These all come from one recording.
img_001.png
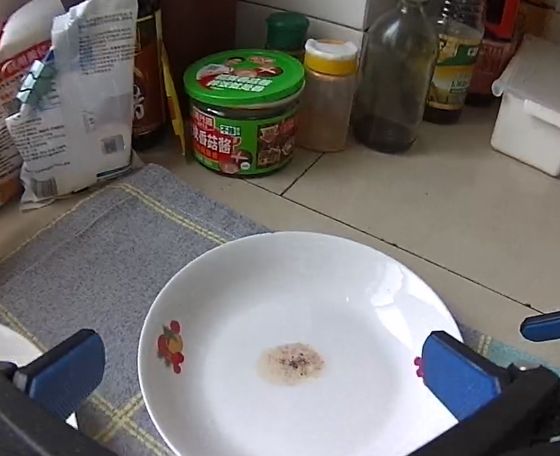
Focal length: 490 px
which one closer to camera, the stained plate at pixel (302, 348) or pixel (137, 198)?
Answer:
The stained plate at pixel (302, 348).
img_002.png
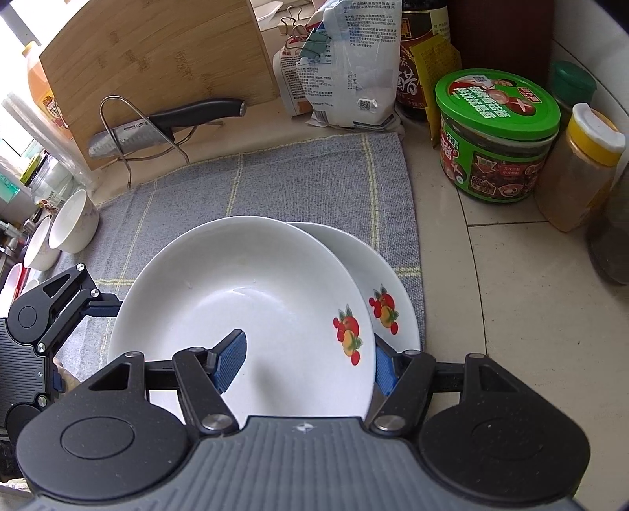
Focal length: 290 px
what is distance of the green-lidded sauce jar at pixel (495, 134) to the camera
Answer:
Approximately 0.145 m.
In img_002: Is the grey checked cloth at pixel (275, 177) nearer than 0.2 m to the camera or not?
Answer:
No.
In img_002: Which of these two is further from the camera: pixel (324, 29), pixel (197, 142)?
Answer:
Pixel (197, 142).
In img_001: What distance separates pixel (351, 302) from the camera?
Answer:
Approximately 0.312 m.
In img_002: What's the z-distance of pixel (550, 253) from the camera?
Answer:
Approximately 0.171 m.
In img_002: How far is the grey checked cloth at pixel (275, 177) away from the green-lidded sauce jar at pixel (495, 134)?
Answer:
Approximately 0.211 m.
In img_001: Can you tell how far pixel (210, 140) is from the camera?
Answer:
Approximately 0.403 m.
